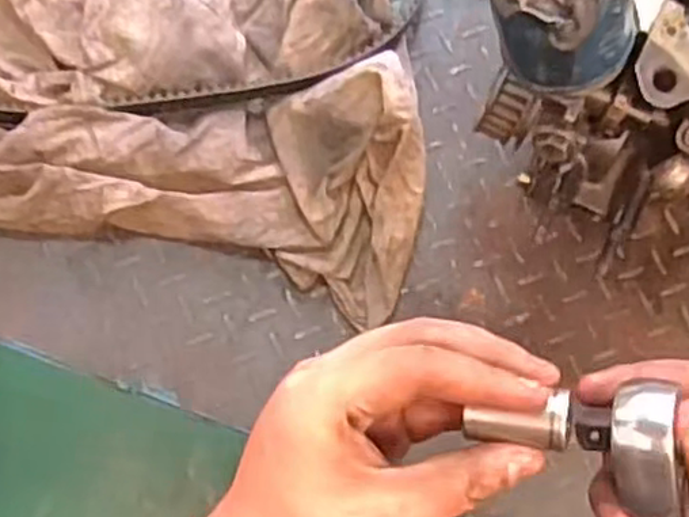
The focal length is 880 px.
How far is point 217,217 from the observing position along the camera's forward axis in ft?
2.41

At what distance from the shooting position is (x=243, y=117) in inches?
29.78

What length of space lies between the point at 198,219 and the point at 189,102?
9.9cm

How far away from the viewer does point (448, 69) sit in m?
0.80

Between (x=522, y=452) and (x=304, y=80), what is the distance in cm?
50.0

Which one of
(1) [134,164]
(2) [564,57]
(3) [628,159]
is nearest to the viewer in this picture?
(2) [564,57]

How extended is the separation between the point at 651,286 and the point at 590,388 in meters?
0.46

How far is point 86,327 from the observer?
29.19 inches

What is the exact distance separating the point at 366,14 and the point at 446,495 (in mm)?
532

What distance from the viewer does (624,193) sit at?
25.24 inches

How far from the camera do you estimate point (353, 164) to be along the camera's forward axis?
739mm

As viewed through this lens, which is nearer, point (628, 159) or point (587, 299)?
point (628, 159)

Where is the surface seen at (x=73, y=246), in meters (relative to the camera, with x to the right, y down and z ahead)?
(-0.229, -0.010, 0.750)

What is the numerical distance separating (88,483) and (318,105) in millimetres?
981

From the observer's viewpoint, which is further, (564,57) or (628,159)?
(628,159)

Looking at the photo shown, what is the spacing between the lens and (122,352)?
0.73m

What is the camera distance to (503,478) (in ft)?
1.08

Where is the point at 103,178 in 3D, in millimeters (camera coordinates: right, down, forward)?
(-195, -65, 718)

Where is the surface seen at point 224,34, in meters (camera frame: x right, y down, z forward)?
(-0.101, -0.188, 0.748)

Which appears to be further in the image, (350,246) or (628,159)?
(350,246)

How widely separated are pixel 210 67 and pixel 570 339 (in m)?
0.38

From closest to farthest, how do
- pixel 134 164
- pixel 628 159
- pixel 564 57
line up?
1. pixel 564 57
2. pixel 628 159
3. pixel 134 164

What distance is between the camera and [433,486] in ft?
1.05
